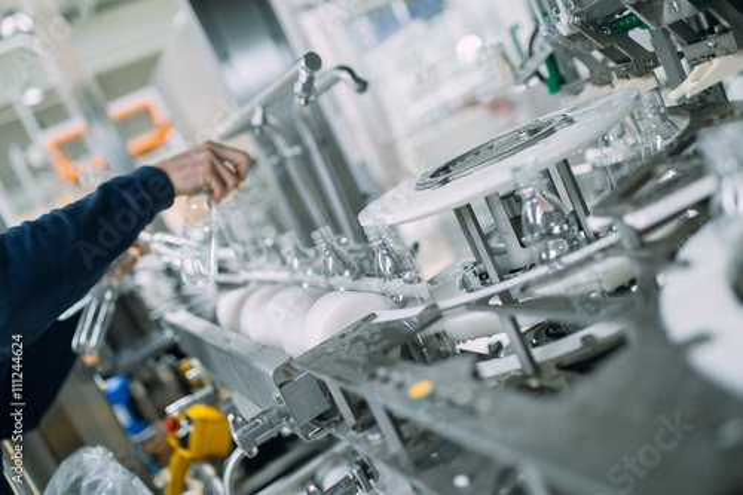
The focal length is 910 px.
- What is the longest measurement of the plastic bottle @ x=406, y=290?
- roughly 0.2 m
- Is the vertical metal rod @ x=327, y=179 farther from the camera than the plastic bottle @ x=406, y=290, or is it the other way around?
- the vertical metal rod
